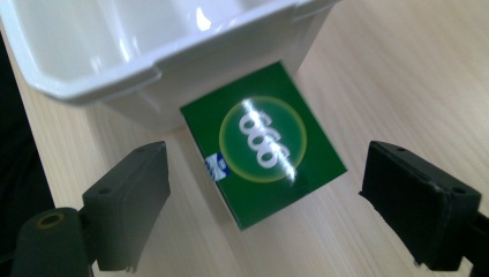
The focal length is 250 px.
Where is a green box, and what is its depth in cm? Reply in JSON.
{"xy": [272, 159], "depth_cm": 14.8}
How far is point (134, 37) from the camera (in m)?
0.243
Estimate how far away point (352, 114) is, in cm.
22.6
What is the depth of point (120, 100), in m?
0.130
